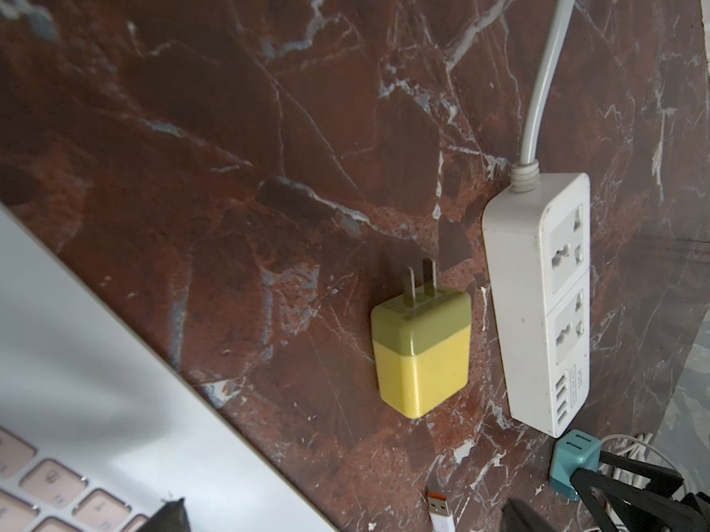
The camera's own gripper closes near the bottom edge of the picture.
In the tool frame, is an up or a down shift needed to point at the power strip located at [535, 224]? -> Up
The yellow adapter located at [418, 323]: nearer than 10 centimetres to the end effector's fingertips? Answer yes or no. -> Yes
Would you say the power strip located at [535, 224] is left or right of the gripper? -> Right
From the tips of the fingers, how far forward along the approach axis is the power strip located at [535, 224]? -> About 0.106 metres
